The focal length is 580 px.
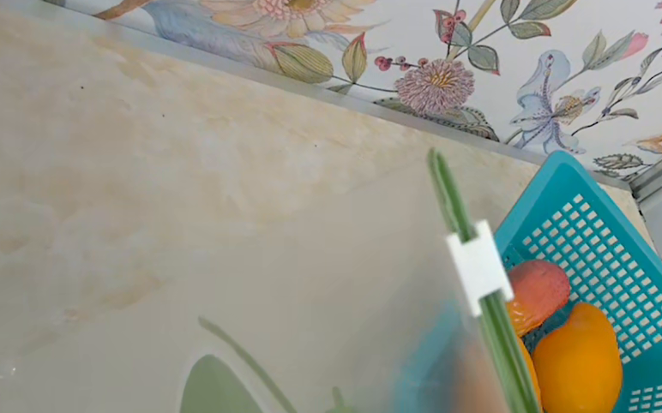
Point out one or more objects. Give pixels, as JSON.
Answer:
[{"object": "white slider", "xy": [479, 267]}]

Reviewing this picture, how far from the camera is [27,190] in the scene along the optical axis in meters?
0.380

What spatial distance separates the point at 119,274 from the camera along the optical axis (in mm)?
380

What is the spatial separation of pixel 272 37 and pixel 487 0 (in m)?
0.195

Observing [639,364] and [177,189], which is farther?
[639,364]

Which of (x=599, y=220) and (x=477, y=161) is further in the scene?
(x=477, y=161)

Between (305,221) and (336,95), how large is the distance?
0.558 feet

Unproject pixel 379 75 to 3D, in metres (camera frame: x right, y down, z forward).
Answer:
(0.052, -0.123, 0.580)

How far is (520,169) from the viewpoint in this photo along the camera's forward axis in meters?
0.670

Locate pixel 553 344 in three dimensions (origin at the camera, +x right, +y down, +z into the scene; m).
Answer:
(0.193, 0.113, 0.476)

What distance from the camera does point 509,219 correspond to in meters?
0.443

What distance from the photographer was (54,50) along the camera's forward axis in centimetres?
43.2

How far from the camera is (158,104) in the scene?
0.452 meters

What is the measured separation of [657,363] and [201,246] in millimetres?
447

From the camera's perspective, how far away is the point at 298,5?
1.627ft

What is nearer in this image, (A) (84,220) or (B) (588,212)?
(A) (84,220)

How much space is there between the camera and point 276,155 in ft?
1.586

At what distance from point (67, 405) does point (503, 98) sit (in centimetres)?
48.6
